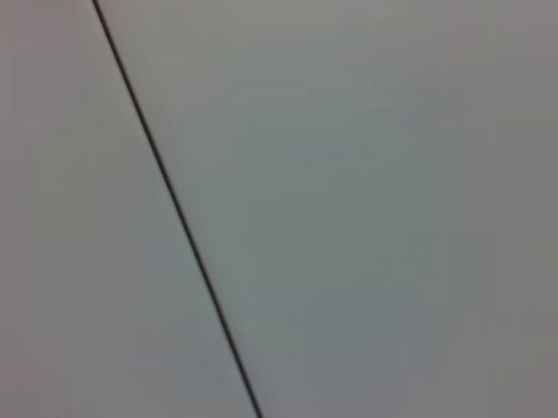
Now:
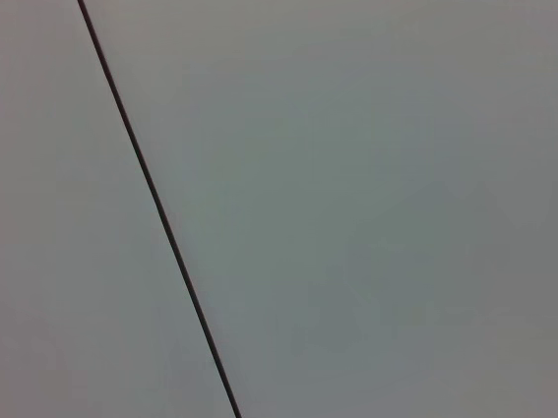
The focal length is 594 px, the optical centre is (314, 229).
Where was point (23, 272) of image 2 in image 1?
[82, 386]
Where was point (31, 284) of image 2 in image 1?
[90, 398]
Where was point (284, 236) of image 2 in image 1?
[341, 335]
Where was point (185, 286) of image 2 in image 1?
[243, 392]
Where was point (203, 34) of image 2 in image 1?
[253, 139]
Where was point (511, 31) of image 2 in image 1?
[556, 119]
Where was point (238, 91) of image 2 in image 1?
[289, 192]
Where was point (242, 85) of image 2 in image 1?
[292, 185]
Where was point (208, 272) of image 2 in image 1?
[265, 376]
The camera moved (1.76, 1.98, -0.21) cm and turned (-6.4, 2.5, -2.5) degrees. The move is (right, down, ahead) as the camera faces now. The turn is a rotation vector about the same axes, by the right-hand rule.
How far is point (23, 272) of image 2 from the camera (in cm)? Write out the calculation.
Same point in image 1: (82, 386)
Lens distortion: small
Without the rotation = (82, 386) rotated by (6.4, -2.5, 2.5) degrees = (52, 308)
Shift in y = 308 - 272 = 36 px
Pixels from centre = 308 - 229 = 79 px
Depth = (focal length · move down - pixels from centre · move ahead) / shift = (594 · 1.98 - 79 · (-0.21)) / 36 = (1176.12 - (-16.59)) / 36 = 1192.71 / 36 = 33.1 cm
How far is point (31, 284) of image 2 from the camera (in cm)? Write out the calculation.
Same point in image 1: (90, 398)
Lens distortion: small
Without the rotation = (90, 398) rotated by (6.4, -2.5, 2.5) degrees = (60, 320)
Shift in y = 320 - 284 = 36 px
Pixels from centre = 320 - 229 = 91 px
Depth = (focal length · move down - pixels from centre · move ahead) / shift = (594 · 1.98 - 91 · (-0.21)) / 36 = (1176.12 - (-19.11)) / 36 = 1195.23 / 36 = 33.2 cm
